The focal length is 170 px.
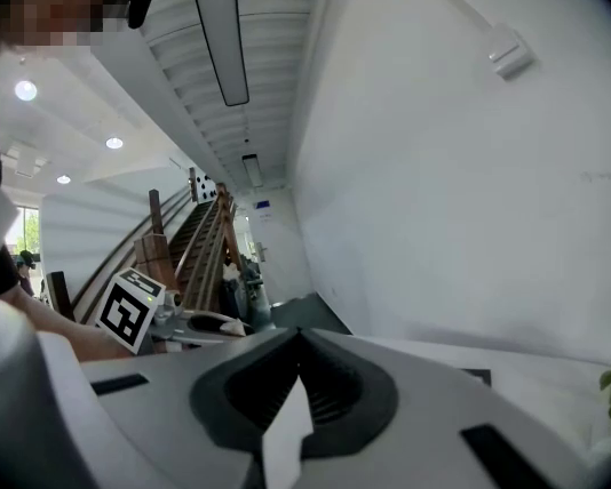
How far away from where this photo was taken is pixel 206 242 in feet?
5.843

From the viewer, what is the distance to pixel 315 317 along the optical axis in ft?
7.351

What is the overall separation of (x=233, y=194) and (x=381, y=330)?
3877mm

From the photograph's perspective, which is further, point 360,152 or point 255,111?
point 255,111

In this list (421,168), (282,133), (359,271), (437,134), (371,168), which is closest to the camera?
(437,134)

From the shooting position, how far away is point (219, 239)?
243.9 centimetres

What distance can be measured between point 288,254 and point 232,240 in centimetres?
102.8

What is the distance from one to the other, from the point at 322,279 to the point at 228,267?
1431mm

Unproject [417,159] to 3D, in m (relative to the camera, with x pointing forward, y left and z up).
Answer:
(0.469, -0.363, 0.275)

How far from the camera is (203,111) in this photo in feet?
4.601

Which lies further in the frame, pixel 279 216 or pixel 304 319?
pixel 279 216

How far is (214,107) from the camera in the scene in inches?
55.97

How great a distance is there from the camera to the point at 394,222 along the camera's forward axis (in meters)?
0.675

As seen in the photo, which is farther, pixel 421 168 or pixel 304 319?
pixel 304 319

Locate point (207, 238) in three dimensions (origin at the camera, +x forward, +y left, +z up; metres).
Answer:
(1.840, 1.136, 0.071)

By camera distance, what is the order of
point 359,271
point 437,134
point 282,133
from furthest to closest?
1. point 282,133
2. point 359,271
3. point 437,134

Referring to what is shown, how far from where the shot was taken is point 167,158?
14.285 feet

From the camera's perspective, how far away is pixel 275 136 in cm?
228.3

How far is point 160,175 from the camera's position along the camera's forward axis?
3.181 m

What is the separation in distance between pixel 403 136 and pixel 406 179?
0.505 ft

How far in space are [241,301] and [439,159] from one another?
9.044 ft

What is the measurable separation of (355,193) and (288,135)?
198.7cm

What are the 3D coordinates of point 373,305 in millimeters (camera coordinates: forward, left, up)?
(1007, -425, -383)
